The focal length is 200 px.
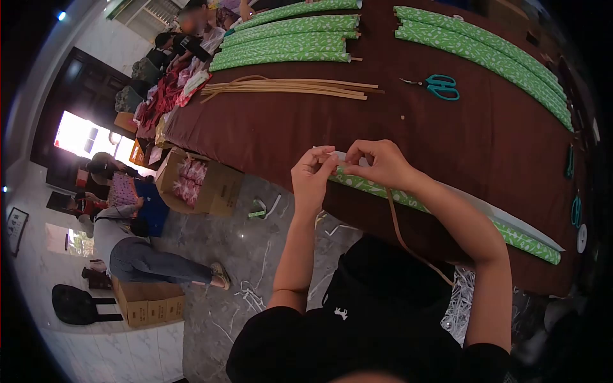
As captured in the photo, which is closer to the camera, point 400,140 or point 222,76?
point 400,140

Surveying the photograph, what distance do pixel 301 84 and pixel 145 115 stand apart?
247.1 cm

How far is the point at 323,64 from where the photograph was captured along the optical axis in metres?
0.491

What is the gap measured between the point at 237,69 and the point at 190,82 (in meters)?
0.301

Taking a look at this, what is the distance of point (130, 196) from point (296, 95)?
7.385ft

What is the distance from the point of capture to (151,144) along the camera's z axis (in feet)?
6.104

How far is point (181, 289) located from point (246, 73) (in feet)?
6.742

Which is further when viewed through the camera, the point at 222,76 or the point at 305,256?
the point at 222,76

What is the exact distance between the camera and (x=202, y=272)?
1613 millimetres

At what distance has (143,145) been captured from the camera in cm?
211.5

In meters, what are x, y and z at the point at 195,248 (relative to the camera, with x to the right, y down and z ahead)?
(-1.060, 0.542, 1.616)

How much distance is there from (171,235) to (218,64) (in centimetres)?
195.9

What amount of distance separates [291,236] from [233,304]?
1386 mm

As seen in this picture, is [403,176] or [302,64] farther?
[302,64]

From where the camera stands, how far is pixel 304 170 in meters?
0.322

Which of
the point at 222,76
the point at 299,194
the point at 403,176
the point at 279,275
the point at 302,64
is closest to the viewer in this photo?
the point at 403,176

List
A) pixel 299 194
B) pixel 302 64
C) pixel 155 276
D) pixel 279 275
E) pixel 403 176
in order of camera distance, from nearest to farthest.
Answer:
pixel 403 176 → pixel 299 194 → pixel 279 275 → pixel 302 64 → pixel 155 276

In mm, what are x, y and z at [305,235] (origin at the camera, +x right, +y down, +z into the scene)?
(-1, 77, 343)

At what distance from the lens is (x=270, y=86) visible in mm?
540

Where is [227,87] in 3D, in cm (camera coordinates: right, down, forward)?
(-30.1, -40.3, 63.0)

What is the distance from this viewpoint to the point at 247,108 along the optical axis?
559 mm

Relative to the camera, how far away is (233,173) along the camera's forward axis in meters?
1.357

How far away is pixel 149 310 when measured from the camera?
3.834ft
